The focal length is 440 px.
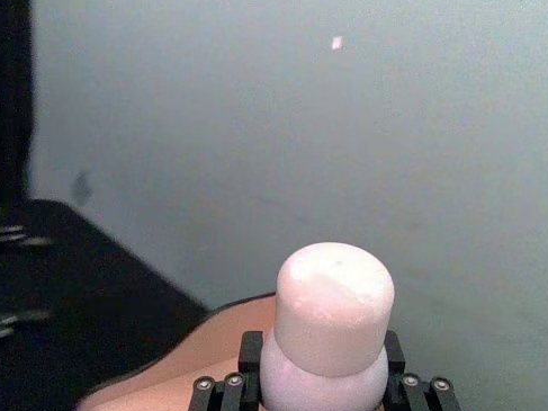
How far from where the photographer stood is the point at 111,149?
28.80 inches

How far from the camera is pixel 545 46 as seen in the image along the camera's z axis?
309 millimetres

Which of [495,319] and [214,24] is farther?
[214,24]

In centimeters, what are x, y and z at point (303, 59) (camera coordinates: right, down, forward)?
(3.1, -15.2, 45.8)

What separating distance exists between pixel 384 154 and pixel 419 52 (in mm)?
94

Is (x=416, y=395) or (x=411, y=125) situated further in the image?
(x=411, y=125)

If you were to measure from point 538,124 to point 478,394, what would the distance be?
231 mm

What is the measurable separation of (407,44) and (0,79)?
79.3 cm

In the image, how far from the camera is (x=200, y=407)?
0.128 metres

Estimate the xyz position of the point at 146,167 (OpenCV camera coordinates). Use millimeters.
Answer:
(-188, -57, 671)

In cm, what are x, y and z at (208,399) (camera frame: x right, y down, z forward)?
(-1.9, 5.7, 13.1)

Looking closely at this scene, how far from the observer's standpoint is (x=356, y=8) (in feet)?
1.347

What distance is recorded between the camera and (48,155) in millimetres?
897

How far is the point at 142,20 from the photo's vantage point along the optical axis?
0.636 m

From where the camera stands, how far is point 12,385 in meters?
0.426

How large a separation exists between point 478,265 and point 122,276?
485mm

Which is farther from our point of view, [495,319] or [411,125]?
[411,125]

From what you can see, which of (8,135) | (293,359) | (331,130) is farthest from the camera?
(8,135)

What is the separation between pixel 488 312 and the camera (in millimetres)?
357

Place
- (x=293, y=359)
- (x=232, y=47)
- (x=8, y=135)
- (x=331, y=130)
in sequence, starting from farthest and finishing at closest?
(x=8, y=135), (x=232, y=47), (x=331, y=130), (x=293, y=359)

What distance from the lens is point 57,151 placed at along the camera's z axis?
868mm

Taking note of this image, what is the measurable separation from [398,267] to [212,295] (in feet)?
0.929

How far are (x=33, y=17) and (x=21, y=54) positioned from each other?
0.250ft
